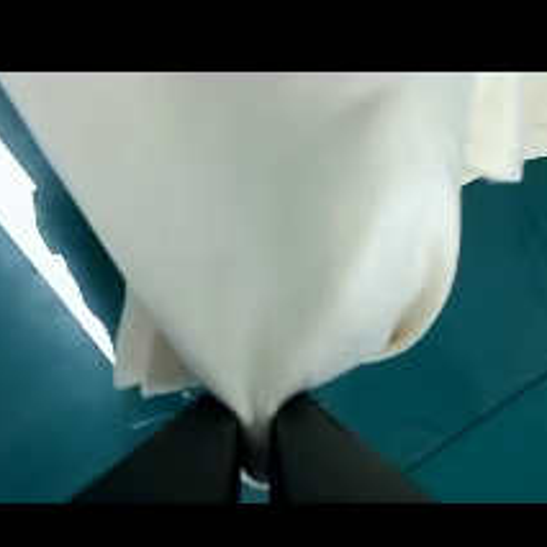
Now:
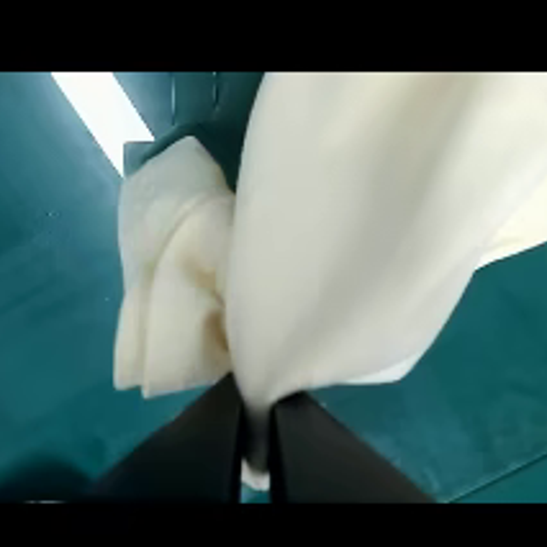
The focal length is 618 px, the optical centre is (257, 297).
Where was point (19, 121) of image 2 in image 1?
out of view
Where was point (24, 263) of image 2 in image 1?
out of view
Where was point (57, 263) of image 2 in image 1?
out of view
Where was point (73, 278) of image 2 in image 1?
out of view
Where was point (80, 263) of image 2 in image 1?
out of view
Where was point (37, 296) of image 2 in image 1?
out of view
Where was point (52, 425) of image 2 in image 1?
out of view
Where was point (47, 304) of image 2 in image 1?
out of view
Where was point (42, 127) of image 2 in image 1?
out of view
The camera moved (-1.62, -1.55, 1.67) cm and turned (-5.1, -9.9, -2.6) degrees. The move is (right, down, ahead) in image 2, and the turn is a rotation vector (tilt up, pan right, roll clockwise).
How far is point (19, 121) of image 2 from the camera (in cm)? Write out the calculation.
Same point in image 1: out of view, so can't triangulate
Depth by eye ≈ 29.5 cm
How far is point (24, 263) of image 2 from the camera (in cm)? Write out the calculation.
Same point in image 1: out of view, so can't triangulate
Depth by eye ≈ 31.8 cm
